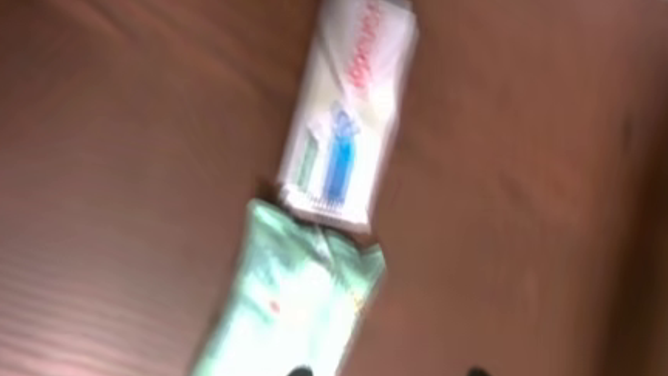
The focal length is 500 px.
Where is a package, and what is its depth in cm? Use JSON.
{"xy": [342, 132], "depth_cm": 28.0}
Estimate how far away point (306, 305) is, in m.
0.274
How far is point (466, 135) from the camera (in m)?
0.334
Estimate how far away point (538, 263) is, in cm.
35.7
